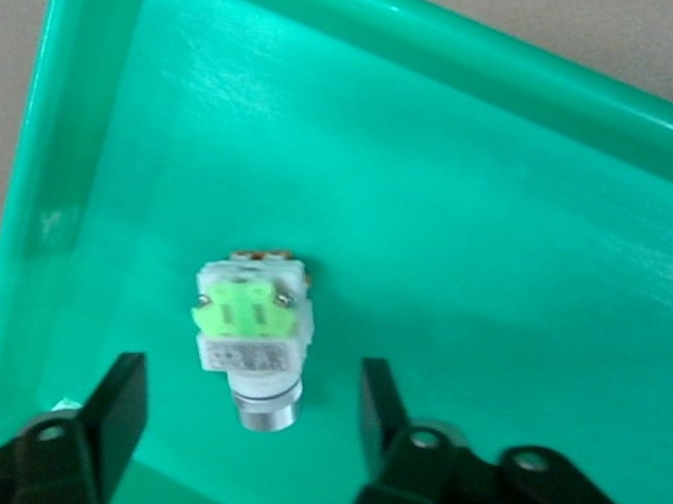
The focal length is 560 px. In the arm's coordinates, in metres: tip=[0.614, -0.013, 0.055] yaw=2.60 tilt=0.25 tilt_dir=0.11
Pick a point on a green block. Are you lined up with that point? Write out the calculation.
Green block: at (252, 330)
Where the gripper would land: (274, 352)
Error right in the image ~ -0.007 m
Error up in the image ~ 0.008 m
Image right, in the arm's axes = (cos(yaw), sin(yaw)) = (cos(2.60), sin(2.60)) = (-0.857, 0.516)
Image up, in the arm's axes = (-sin(yaw), cos(yaw)) = (-0.516, -0.857)
Move = error right * image right + error up * image up = -0.007 * (-0.857, 0.516) + 0.008 * (-0.516, -0.857) = (0.002, -0.010) m
Goal = tip + move = (0.614, -0.013) + (0.002, -0.010) = (0.616, -0.023) m
Length of the move = sqrt(0.002**2 + (-0.010)**2) = 0.010 m
Lined up (within 0.02 m)? 0.010 < 0.02, so yes
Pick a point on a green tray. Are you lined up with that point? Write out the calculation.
Green tray: at (95, 101)
Where the gripper would land: (274, 352)
Error right in the image ~ -0.070 m
Error up in the image ~ 0.085 m
Image right, in the arm's axes = (cos(yaw), sin(yaw)) = (cos(2.60), sin(2.60)) = (-0.857, 0.516)
Image up, in the arm's axes = (-sin(yaw), cos(yaw)) = (-0.516, -0.857)
Move = error right * image right + error up * image up = -0.070 * (-0.857, 0.516) + 0.085 * (-0.516, -0.857) = (0.016, -0.109) m
Goal = tip + move = (0.614, -0.013) + (0.016, -0.109) = (0.630, -0.122) m
Length of the move = sqrt(0.016**2 + (-0.109)**2) = 0.110 m
Lined up (within 0.02 m)? 0.110 >= 0.02, so no
